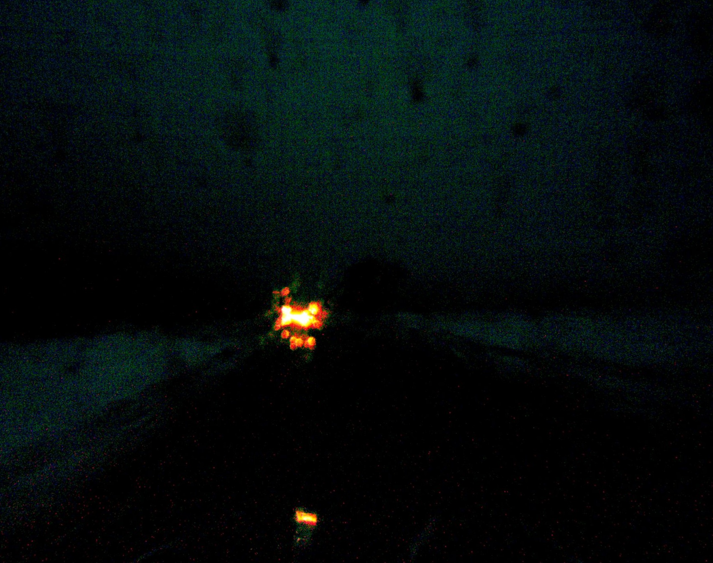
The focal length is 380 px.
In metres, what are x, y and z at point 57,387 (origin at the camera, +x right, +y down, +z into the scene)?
(-9.39, 3.28, 10.65)

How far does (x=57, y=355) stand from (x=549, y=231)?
27.8 meters

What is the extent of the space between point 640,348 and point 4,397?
67.0ft

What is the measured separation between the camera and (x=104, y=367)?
14776 millimetres

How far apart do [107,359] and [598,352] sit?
21.7 m

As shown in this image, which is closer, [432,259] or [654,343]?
[654,343]

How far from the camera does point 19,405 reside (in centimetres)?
829

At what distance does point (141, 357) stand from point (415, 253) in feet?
49.4

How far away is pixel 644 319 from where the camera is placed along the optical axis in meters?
34.4

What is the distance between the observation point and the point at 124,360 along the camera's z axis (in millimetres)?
17456

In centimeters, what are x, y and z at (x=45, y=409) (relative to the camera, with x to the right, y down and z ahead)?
(-735, 300, 796)

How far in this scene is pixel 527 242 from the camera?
813 centimetres

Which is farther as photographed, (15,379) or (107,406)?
(15,379)

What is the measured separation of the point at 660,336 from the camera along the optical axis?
60.5ft

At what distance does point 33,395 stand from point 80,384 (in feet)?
5.59

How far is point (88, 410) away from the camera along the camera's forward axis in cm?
748

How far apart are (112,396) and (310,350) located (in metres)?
8.61

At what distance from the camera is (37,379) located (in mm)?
12357

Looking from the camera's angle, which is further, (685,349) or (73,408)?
(685,349)

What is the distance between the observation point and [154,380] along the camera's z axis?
1156 cm

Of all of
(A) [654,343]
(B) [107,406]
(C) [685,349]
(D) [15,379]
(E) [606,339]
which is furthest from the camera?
(E) [606,339]

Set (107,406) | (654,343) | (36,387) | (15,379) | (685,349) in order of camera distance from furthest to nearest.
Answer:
(654,343)
(685,349)
(15,379)
(36,387)
(107,406)

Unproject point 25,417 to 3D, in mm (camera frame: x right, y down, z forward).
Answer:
(-7120, 2903, 7162)
